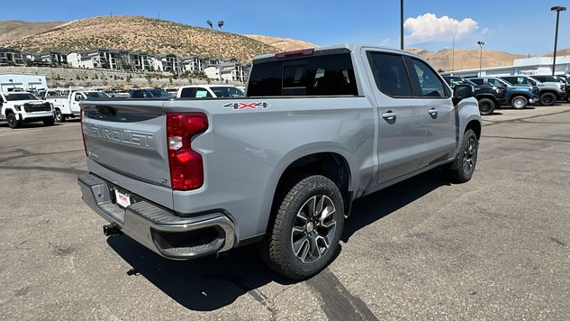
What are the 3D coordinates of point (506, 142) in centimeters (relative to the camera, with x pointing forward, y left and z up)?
(989, -585, 49)

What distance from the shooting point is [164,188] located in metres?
2.44

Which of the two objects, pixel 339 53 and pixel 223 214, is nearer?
pixel 223 214

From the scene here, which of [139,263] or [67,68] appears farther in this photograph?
[67,68]

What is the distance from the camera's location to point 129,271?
130 inches

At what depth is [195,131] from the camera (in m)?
2.28

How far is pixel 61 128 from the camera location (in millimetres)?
17787

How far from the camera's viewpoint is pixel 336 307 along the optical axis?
269 cm

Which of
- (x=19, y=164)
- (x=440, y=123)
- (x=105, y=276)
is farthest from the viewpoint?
(x=19, y=164)

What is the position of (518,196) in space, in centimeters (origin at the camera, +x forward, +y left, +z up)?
(516, -321, -49)

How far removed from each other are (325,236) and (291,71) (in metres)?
1.94

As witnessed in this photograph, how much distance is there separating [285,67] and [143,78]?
70.6m

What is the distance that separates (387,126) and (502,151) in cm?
627

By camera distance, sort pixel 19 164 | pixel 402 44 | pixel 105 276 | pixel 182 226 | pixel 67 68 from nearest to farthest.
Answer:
pixel 182 226 → pixel 105 276 → pixel 19 164 → pixel 402 44 → pixel 67 68

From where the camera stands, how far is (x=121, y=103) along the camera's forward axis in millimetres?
2723

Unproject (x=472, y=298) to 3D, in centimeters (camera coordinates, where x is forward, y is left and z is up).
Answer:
(276, -138, -101)

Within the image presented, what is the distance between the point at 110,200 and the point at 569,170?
23.7 feet

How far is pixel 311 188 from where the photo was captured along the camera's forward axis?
2960mm

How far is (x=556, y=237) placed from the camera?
3.76 metres

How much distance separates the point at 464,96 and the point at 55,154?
953cm

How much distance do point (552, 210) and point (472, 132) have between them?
164 centimetres

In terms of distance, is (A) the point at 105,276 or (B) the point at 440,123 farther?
(B) the point at 440,123

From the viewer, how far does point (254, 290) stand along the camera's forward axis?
295 cm
